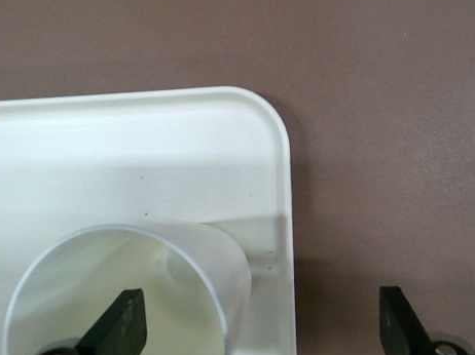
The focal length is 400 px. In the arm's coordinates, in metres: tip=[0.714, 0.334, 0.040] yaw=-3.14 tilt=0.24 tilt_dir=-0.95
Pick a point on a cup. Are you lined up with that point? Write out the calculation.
Cup: pixel (202, 329)
Going straight down, the gripper lands at: (276, 272)
Offset right in the image ≈ -0.038 m
Offset up in the image ≈ -0.029 m
Image right, in the arm's axes = (cos(yaw), sin(yaw)) = (cos(-3.14), sin(-3.14)) = (-1.000, -0.002)
Image up, in the arm's axes = (-sin(yaw), cos(yaw)) = (0.002, -1.000)
Move = offset right · image right + offset up · image up = -0.038 · (-1.000, -0.002) + (-0.029) · (0.002, -1.000) = (0.038, 0.029) m
New position = tip + move = (0.714, 0.334) + (0.038, 0.029) = (0.752, 0.363) m
Length of the move = √(0.038² + 0.029²) = 0.048 m
Lined up (within 0.02 m)? 0.048 ≥ 0.02, so no
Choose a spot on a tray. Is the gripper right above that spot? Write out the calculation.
Tray: pixel (51, 167)
Going straight down, the gripper lands at: (276, 272)
Offset right in the image ≈ -0.128 m
Offset up in the image ≈ 0.055 m
Image right, in the arm's axes = (cos(yaw), sin(yaw)) = (cos(-3.14), sin(-3.14)) = (-1.000, -0.002)
Image up, in the arm's axes = (-sin(yaw), cos(yaw)) = (0.002, -1.000)
Move = offset right · image right + offset up · image up = -0.128 · (-1.000, -0.002) + 0.055 · (0.002, -1.000) = (0.128, -0.055) m
New position = tip + move = (0.714, 0.334) + (0.128, -0.055) = (0.842, 0.279) m
Length of the move = √(0.128² + (-0.055)²) = 0.139 m
Lined up (within 0.02 m)? 0.139 ≥ 0.02, so no
